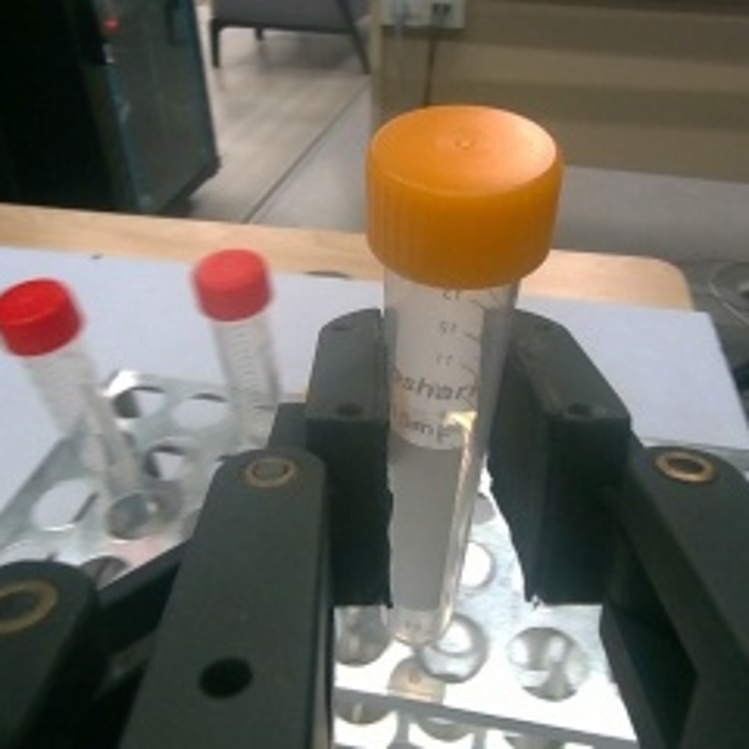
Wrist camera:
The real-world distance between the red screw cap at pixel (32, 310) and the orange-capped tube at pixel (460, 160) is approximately 14.2 cm.
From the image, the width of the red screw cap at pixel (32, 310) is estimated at 1.9 cm.
